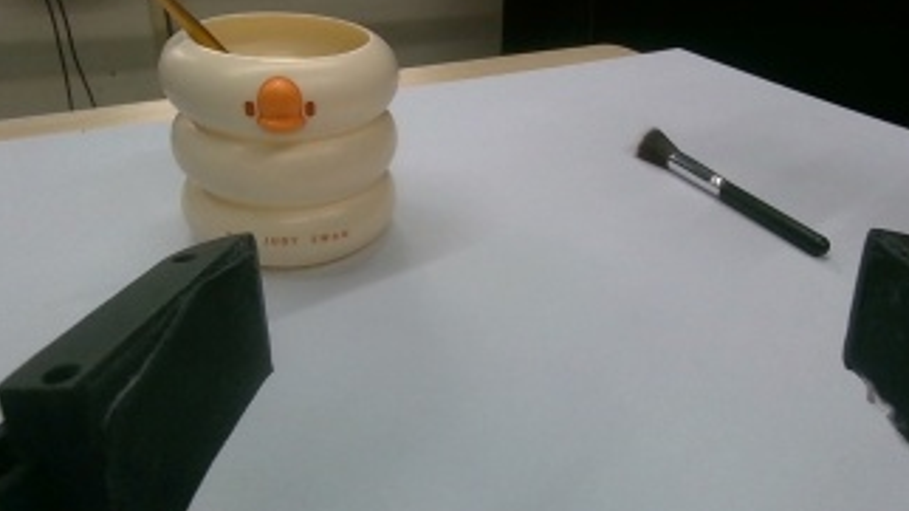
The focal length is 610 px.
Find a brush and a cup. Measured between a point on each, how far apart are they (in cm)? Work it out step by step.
Brush: at (659, 151), depth ≈ 42.3 cm
Cup: at (283, 134), depth ≈ 24.1 cm
Difference across the image ≈ 19.8 cm
Depth difference = 42.3 − 24.1 = 18.2 cm
Total distance = √(difference across the image² + depth difference²) = √(19.8² + 18.2²) = 26.9 cm
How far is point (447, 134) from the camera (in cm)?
43.7
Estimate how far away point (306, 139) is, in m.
0.25
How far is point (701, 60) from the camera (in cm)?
68.5
